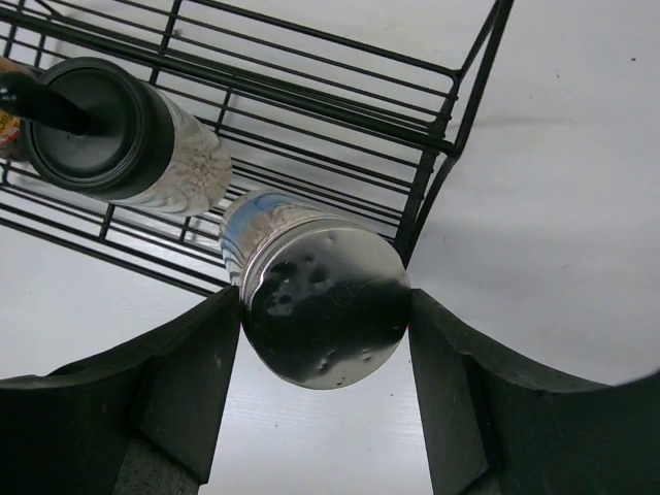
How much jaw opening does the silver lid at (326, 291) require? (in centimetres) 5.7 cm
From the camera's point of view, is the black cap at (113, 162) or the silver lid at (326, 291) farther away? the black cap
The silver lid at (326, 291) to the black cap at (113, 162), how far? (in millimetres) 117 mm
